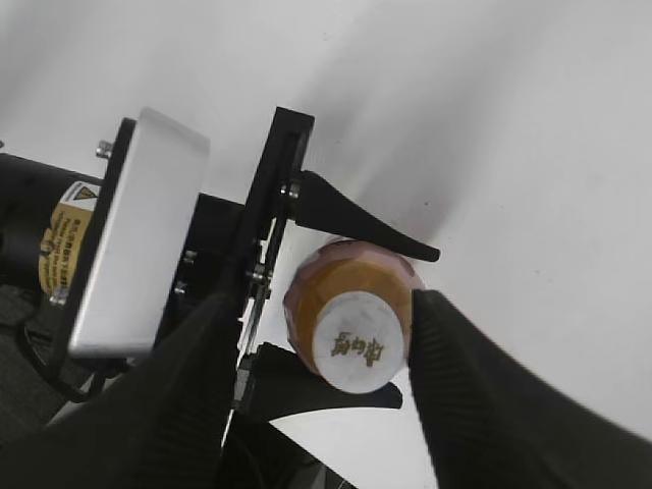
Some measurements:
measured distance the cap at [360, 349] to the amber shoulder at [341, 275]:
1.8 inches.
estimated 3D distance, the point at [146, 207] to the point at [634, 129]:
14.0 inches.
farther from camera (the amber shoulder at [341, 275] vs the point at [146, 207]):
The amber shoulder at [341, 275].
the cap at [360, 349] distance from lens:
6.3 inches.
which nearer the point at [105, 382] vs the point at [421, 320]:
The point at [421, 320].
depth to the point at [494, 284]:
14.7 inches.
